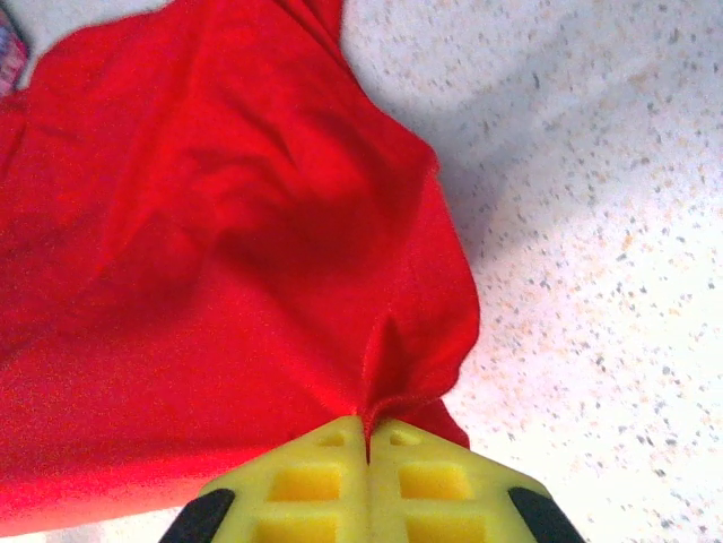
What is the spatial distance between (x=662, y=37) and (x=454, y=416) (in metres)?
0.211

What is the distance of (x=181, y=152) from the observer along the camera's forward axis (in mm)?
298

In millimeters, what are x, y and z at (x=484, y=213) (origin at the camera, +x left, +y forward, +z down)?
(-65, 239, -34)

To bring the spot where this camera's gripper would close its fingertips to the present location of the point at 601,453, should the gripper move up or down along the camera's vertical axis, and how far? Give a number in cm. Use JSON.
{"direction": "down", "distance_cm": 5.2}

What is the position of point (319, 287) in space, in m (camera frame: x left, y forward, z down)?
(0.025, 0.251, 0.007)

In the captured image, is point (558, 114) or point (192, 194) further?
point (192, 194)

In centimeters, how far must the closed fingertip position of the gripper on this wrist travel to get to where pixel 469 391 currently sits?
16.6

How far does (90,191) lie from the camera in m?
0.337

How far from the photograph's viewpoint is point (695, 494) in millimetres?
198

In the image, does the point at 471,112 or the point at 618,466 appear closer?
the point at 618,466

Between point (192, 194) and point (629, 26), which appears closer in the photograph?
point (629, 26)

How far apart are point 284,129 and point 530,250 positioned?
16.1 centimetres

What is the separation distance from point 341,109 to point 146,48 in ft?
0.576

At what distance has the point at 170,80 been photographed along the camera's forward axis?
1.009 ft

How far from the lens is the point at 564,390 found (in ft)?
0.731

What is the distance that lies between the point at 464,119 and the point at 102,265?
27.8 cm

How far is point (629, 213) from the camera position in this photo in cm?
20.7

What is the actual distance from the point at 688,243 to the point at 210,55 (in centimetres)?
30.0

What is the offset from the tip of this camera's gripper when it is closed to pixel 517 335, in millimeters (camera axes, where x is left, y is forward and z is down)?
(-80, 140, -3)

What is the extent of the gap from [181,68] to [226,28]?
4.3 centimetres

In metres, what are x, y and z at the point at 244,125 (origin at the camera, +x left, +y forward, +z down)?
(0.076, 0.283, -0.097)

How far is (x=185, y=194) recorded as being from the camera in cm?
29.3

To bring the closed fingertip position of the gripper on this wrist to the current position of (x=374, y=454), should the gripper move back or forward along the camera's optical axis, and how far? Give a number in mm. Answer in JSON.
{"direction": "back", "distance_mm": 19}

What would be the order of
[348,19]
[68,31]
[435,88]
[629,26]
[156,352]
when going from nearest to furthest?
[629,26], [435,88], [348,19], [156,352], [68,31]

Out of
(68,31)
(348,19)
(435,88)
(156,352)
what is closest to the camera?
(435,88)

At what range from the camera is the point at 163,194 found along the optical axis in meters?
0.301

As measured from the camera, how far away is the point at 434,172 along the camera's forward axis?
0.232m
